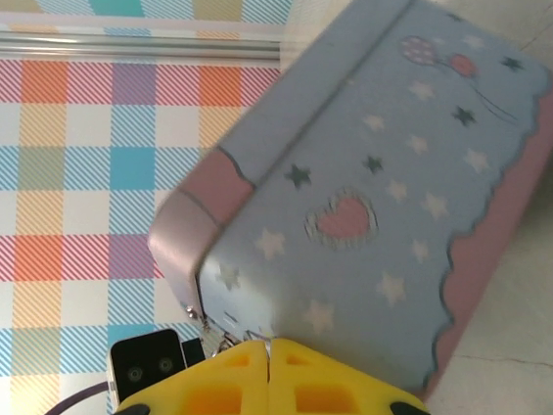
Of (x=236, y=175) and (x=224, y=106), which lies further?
(x=224, y=106)

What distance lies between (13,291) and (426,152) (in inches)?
32.15

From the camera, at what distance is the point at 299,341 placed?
0.096 meters

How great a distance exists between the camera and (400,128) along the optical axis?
11.6cm

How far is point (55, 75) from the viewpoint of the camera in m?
0.755

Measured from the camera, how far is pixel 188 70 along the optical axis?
80.1 centimetres

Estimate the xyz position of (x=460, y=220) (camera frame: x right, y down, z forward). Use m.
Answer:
(0.049, 0.004, 0.105)

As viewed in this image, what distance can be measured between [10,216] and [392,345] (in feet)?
2.698

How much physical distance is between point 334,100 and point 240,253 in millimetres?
56

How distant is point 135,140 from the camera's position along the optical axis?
768 millimetres

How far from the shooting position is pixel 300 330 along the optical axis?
0.095 metres

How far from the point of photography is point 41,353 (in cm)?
69.5

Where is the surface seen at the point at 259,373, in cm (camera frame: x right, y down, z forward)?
(-0.3, 3.2, 7.3)

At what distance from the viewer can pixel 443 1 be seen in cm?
21.3

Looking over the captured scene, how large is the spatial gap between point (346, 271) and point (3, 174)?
831mm

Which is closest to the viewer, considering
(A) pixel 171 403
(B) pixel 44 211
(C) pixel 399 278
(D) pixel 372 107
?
(A) pixel 171 403

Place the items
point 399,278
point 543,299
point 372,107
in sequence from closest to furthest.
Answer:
point 399,278
point 372,107
point 543,299

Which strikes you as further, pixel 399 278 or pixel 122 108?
pixel 122 108

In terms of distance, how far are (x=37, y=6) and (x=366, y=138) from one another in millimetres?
770

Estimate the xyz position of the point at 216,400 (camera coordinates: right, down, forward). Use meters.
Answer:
(-0.011, 0.037, 0.072)

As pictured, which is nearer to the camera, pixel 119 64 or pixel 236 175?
pixel 236 175

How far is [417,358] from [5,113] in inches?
34.75

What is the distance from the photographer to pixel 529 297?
153 mm
